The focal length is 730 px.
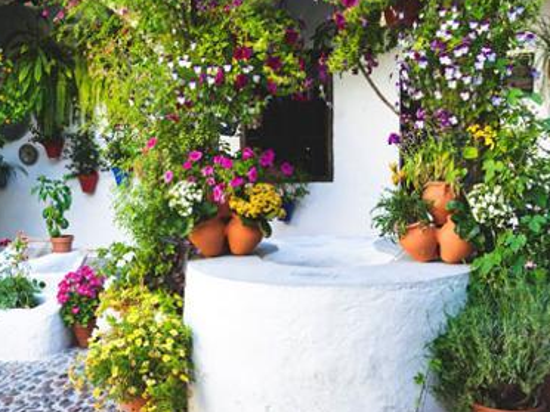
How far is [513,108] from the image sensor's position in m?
3.96

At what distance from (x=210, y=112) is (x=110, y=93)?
83 cm

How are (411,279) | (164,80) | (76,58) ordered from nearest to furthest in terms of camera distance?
(411,279) → (164,80) → (76,58)

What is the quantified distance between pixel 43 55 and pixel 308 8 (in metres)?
2.95

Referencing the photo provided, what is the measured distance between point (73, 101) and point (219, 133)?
434 cm

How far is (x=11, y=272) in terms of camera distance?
6.02m

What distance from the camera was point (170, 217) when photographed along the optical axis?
4.34 m

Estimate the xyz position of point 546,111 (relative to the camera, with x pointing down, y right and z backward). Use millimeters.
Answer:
(-921, 2631, -7163)

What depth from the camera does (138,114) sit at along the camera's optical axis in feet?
14.2

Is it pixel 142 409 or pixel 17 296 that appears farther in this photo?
pixel 17 296

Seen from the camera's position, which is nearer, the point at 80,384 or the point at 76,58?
the point at 80,384

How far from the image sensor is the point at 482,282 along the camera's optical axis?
3796 mm

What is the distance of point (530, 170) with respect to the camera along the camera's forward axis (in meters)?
3.87

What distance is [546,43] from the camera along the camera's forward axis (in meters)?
6.69

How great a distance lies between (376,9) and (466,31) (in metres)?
0.67

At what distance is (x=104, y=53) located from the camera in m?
4.85

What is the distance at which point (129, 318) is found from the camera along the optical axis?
3969 mm

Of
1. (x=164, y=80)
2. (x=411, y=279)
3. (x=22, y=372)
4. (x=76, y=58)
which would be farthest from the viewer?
(x=76, y=58)

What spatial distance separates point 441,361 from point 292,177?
13.5 ft

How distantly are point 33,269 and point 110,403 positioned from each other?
2.08 m

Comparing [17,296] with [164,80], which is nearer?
[164,80]

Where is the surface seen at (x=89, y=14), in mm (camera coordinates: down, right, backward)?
(-1258, -1214, -4682)

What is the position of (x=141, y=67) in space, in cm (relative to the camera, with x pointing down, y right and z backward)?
(-86, -82, -442)
